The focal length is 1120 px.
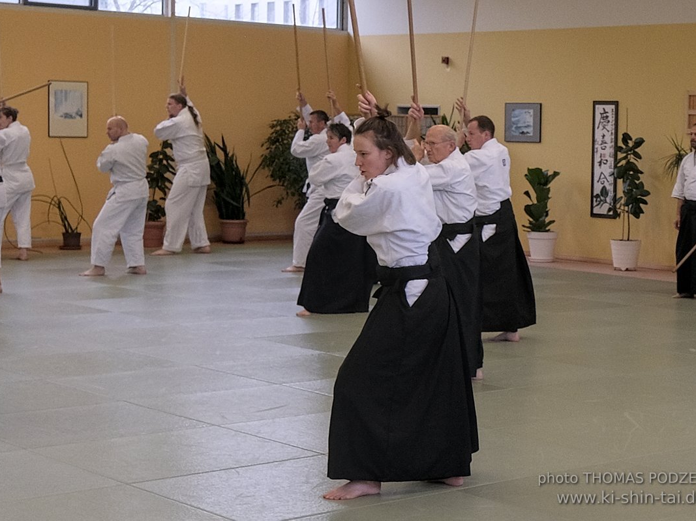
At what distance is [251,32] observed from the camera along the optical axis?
14.6 meters

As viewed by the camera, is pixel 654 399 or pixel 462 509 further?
pixel 654 399

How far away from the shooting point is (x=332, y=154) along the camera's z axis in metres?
9.26

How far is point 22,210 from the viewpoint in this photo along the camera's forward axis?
1175 cm

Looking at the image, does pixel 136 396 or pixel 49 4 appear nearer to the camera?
pixel 136 396

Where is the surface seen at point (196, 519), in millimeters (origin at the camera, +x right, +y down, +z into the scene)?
(-495, 849, 3673)

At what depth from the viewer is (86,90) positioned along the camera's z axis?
520 inches

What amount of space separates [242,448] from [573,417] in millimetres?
1624

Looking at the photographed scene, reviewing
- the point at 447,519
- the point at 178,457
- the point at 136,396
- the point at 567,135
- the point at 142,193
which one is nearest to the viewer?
the point at 447,519

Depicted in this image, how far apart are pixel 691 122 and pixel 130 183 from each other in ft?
19.0

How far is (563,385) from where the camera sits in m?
6.02

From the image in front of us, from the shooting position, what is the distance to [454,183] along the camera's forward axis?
5.53 meters

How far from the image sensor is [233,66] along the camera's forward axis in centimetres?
1450

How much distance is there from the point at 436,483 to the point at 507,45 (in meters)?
10.1

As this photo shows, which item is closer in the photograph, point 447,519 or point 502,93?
point 447,519

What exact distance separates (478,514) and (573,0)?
32.7 feet

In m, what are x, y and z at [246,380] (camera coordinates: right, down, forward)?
(-0.55, 0.65, 6.05)

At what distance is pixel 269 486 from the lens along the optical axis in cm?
407

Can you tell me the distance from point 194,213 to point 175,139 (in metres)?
0.94

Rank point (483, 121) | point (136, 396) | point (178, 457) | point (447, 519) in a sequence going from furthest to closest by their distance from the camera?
point (483, 121)
point (136, 396)
point (178, 457)
point (447, 519)

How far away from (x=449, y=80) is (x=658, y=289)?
15.9 feet

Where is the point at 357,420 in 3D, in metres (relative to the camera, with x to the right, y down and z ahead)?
(0.03, 0.56, 3.93)

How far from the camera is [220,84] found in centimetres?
1439
